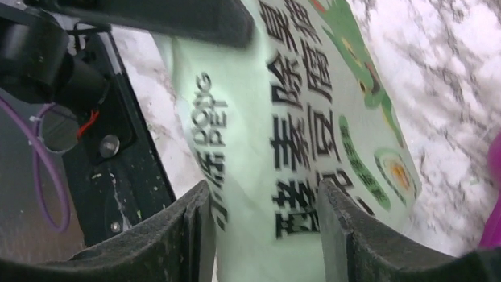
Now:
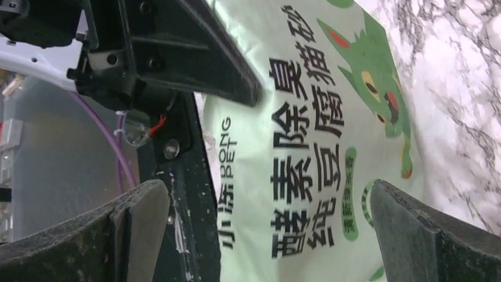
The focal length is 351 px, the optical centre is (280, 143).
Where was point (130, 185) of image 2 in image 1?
[61, 199]
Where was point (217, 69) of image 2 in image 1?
moved
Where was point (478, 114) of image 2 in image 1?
[439, 55]
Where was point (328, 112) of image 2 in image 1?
moved
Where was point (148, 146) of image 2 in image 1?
[77, 149]
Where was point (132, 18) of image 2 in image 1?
out of view
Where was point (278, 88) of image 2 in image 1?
moved
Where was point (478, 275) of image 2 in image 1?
on the gripper
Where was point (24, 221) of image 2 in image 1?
out of view
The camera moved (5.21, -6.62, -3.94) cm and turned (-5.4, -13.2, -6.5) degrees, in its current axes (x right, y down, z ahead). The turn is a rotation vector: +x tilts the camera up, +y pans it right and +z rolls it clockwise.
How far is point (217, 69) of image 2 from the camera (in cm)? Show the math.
In image 1: it moved, so can't triangulate
Estimated depth: about 17.5 cm
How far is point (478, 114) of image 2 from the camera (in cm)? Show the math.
In image 1: (439, 55)
Lens distortion: small
Without the rotation = (439, 55) rotated by (5.4, 13.2, 6.5) degrees = (570, 29)
Disparity in x = 570 - 478 = 92 px
Pixels from centre = 570 - 280 = 290 px
Depth = (focal length * move right - pixels from centre * move ahead) / disparity = (351 * 5.21 - 290 * (-3.94)) / 92 = (1828.71 - (-1142.6)) / 92 = 2971.31 / 92 = 32.3 cm
